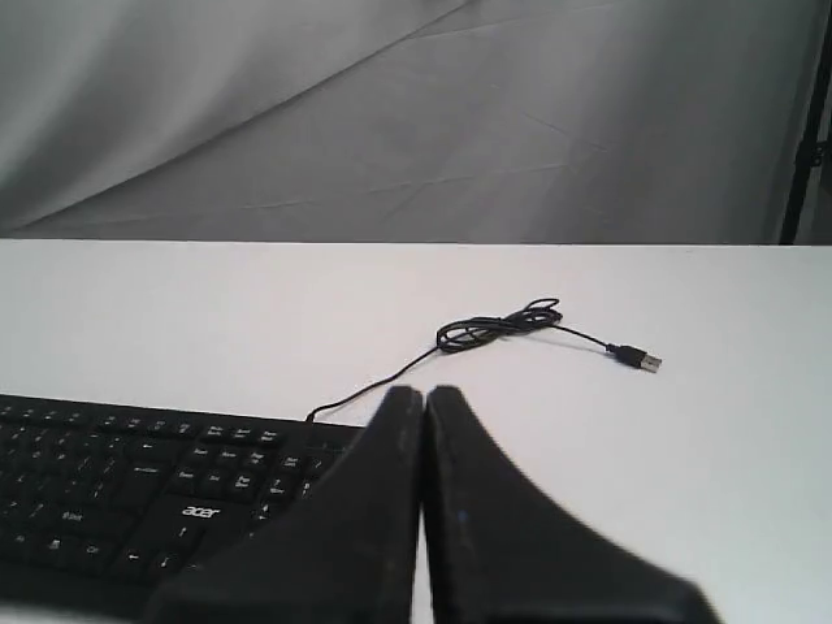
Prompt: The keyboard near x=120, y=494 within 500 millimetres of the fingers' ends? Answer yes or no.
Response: Yes.

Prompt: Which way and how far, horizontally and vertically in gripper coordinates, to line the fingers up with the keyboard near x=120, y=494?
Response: 177 millimetres left, 181 millimetres down.

